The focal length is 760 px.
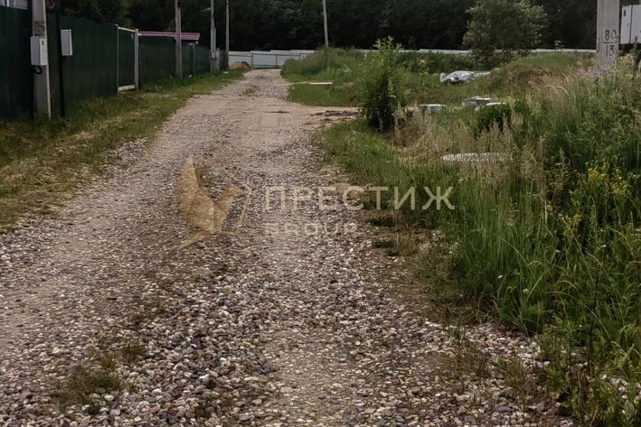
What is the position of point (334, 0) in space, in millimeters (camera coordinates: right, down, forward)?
(1342, -21066, 74470)

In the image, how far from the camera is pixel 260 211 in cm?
768

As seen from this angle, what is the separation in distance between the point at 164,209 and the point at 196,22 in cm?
6765

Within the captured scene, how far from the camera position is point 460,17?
235 ft

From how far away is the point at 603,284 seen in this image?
4.40m

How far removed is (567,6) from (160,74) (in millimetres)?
53987

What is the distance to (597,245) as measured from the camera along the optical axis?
460 centimetres

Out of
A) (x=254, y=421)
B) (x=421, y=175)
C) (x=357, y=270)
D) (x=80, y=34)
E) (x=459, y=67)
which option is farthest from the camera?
(x=459, y=67)

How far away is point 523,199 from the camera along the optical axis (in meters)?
5.85

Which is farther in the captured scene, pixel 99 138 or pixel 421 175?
pixel 99 138

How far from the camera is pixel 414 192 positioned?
24.2ft

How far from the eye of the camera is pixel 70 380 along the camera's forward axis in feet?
12.5

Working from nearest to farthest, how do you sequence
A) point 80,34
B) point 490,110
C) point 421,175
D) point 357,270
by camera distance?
point 357,270 < point 421,175 < point 490,110 < point 80,34

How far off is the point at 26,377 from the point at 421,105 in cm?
1151

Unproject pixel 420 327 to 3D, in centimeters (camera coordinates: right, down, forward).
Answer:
(61, 70, 463)

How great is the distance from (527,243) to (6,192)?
5464mm

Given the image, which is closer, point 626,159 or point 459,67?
point 626,159

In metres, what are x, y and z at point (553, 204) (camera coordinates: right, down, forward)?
(1.80, -0.07, 5.81)

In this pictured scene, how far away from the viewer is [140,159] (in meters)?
10.7

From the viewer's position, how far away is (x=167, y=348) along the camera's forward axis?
168 inches

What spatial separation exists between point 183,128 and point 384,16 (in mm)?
62426

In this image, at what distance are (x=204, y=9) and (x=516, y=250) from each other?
66.4m
